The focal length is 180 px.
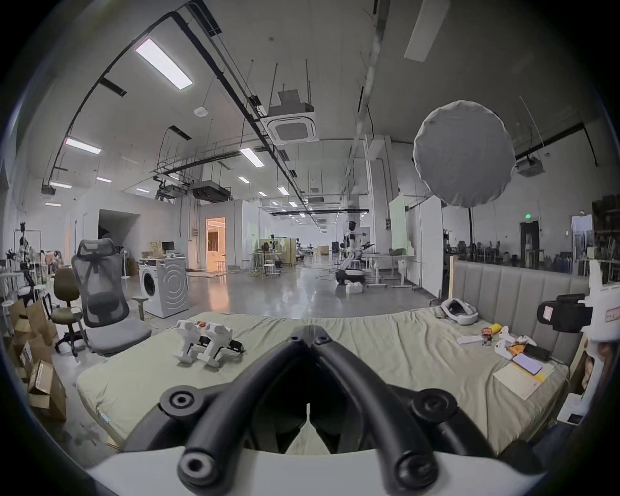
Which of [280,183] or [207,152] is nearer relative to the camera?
[207,152]

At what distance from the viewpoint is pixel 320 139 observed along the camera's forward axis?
631.1 centimetres

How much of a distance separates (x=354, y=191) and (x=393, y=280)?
14.601 ft

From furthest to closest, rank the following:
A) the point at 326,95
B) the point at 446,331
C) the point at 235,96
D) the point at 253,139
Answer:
the point at 253,139 > the point at 326,95 > the point at 235,96 > the point at 446,331

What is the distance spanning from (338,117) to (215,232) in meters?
6.622

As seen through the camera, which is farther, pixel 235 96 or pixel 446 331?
pixel 235 96

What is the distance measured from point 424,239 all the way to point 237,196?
7.388 m

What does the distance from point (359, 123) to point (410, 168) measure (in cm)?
314.4

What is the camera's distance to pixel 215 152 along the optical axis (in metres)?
6.095

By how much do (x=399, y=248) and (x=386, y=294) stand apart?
1.285 metres

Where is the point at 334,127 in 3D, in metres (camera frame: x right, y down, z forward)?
(0.855, -4.302, 5.565)

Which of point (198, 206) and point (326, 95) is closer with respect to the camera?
point (326, 95)

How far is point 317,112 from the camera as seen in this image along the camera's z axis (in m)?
4.831

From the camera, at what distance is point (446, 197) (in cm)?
116.4

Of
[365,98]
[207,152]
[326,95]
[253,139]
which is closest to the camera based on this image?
[365,98]

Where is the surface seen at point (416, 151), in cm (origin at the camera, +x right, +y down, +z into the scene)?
(76.4, -70.0, 106.6)

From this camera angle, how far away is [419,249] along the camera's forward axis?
3470 mm

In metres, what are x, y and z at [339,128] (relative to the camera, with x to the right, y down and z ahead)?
(1.032, -4.305, 5.591)

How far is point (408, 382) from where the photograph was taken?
476 millimetres

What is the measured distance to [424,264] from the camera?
322.7 centimetres

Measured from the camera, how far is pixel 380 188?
602.3 cm

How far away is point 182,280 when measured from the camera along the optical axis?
2.306m

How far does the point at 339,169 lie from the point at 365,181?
1471 millimetres
